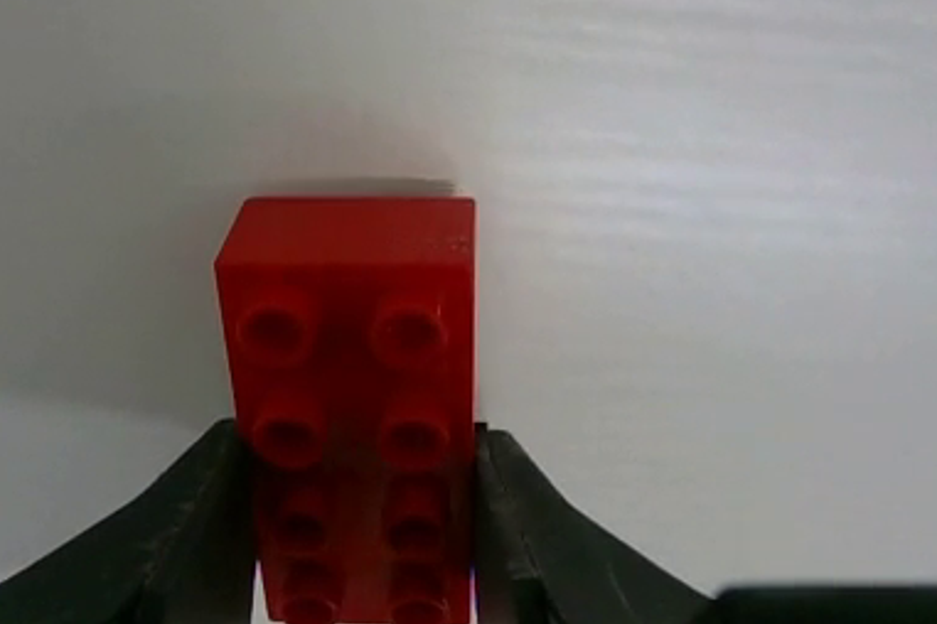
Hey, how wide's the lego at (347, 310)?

31 mm.

